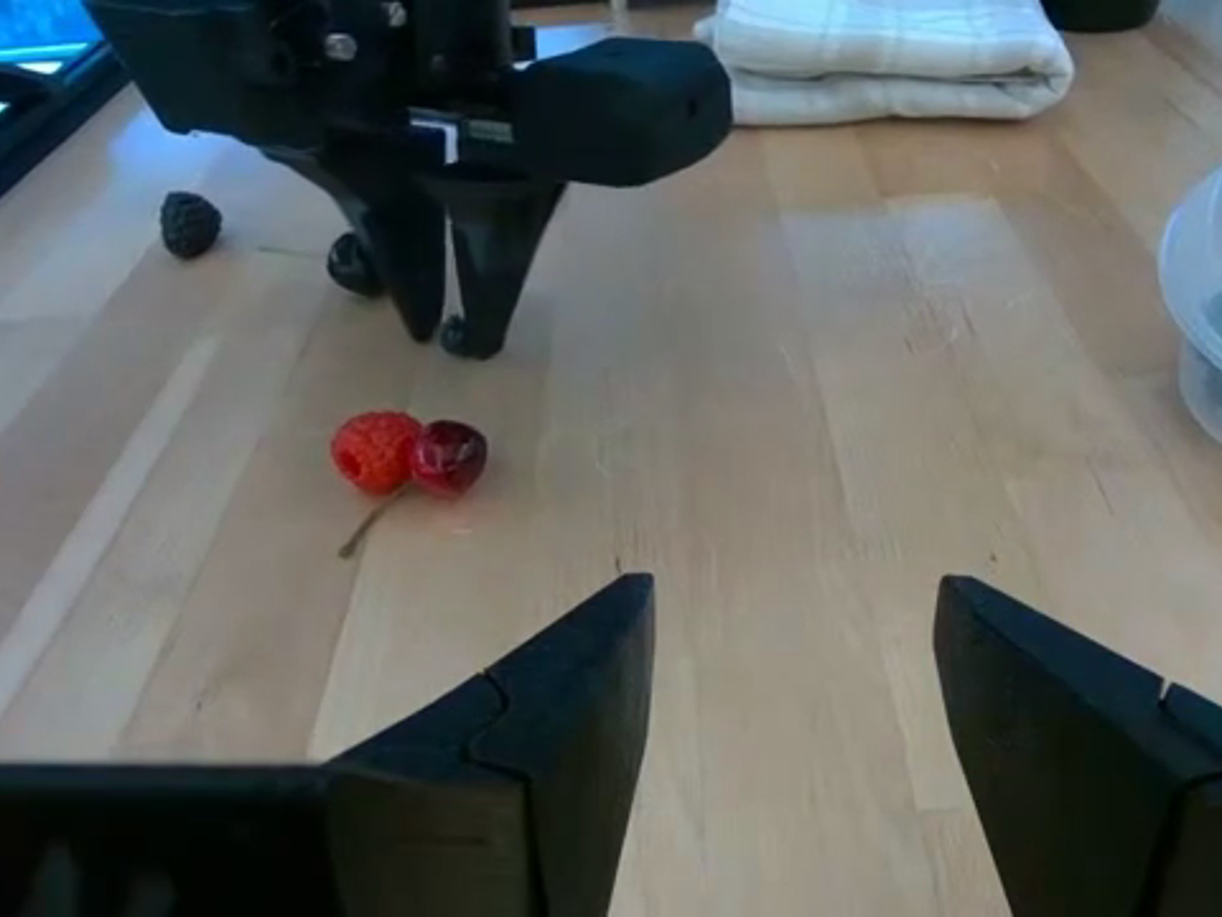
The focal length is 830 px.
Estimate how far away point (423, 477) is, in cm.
23.9
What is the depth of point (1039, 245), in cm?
32.8
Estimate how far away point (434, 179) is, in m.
0.240
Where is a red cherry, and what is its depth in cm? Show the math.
Position in the image: (449, 449)
Endpoints: (431, 492), (465, 424)
Apparent size = √((465 − 431)² + (492 − 424)²) = 76 px
Physical size ≈ 2.2 cm
Distance = focal length × physical size ÷ apparent size = 830 × 2.2 ÷ 76 = 24.0 cm
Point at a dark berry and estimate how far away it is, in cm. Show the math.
Position in the image: (347, 268)
Endpoints: (337, 240), (366, 297)
Apparent size = √((366 − 337)² + (297 − 240)²) = 64 px
Physical size ≈ 2.3 cm
Distance = focal length × physical size ÷ apparent size = 830 × 2.3 ÷ 64 = 29.8 cm
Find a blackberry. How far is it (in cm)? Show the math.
Position in the image: (189, 217)
Endpoints: (190, 194), (190, 258)
Apparent size = 258 − 194 = 64 px
Physical size ≈ 2.7 cm
Distance = focal length × physical size ÷ apparent size = 830 × 2.7 ÷ 64 = 35.0 cm
